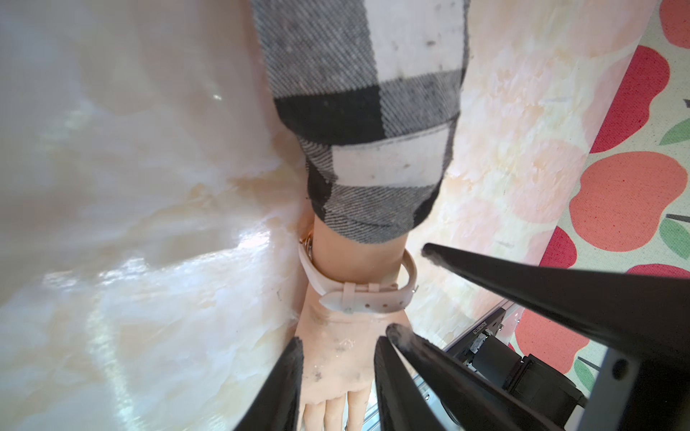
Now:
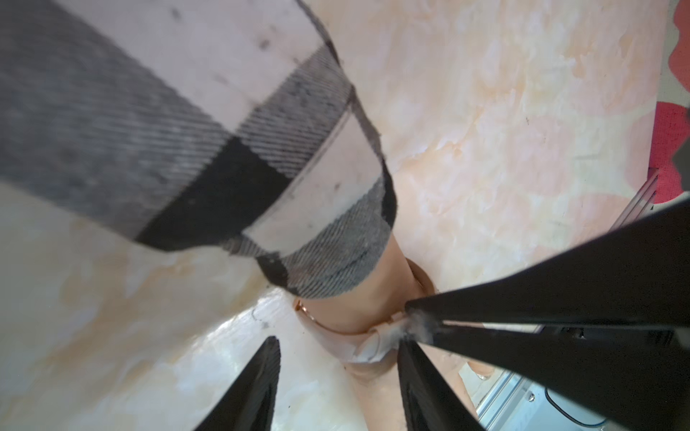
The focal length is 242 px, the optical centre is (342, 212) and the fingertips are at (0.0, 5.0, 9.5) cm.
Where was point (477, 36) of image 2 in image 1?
[507, 124]
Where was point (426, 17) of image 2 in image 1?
[493, 96]
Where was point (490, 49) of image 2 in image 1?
[508, 135]
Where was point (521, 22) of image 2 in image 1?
[526, 130]
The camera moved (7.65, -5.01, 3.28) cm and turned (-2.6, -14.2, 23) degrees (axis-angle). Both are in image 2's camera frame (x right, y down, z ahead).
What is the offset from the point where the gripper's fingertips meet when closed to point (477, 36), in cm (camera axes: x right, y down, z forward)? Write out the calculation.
In image 1: (507, 124)
Lens distortion: small
Without the rotation = (507, 124) rotated by (2.6, 14.2, -23) degrees = (552, 5)
Disparity in x = 552 - 477 = 75 px
Pixels from centre = 552 - 342 = 210 px
Depth = (focal length * move right - pixels from centre * move ahead) / disparity = (242 * 7.65 - 210 * 3.28) / 75 = (1851.3 - 688.8) / 75 = 1162.5 / 75 = 15.5 cm
Right of the camera ≈ 8.7 cm
Down from the camera ≈ -10.6 cm
From the fingertips = (right, down, depth) - fingertips = (8.7, -10.6, 15.5) - (0.0, 5.0, 9.5) = (8.7, -15.6, 6.0) cm
Would the fingertips close on that exact spot? no
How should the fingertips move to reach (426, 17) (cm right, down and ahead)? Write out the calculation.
In image 1: (493, 96)
Lens distortion: small
Without the rotation = (493, 96) rotated by (2.6, 14.2, -23) degrees = (519, -16)
Disparity in x = 519 - 426 = 93 px
Pixels from centre = 519 - 342 = 177 px
Depth = (focal length * move right - pixels from centre * move ahead) / disparity = (242 * 7.65 - 177 * 3.28) / 93 = (1851.3 - 580.56) / 93 = 1270.74 / 93 = 13.7 cm
Right of the camera ≈ 4.8 cm
Down from the camera ≈ -10.4 cm
From the fingertips = (right, down, depth) - fingertips = (4.8, -10.4, 13.7) - (0.0, 5.0, 9.5) = (4.8, -15.4, 4.2) cm
Would the fingertips close on that exact spot? no
